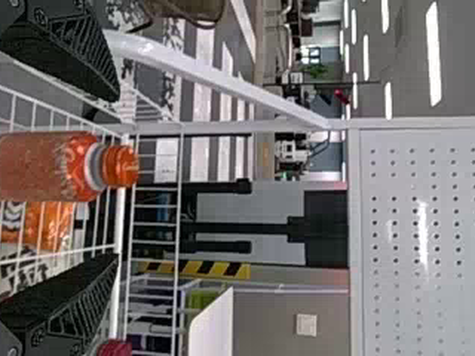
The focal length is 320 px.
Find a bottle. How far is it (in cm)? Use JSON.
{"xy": [37, 166], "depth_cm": 25.8}
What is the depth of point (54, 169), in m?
0.26
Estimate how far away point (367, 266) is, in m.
0.42
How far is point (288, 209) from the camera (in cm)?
210.6
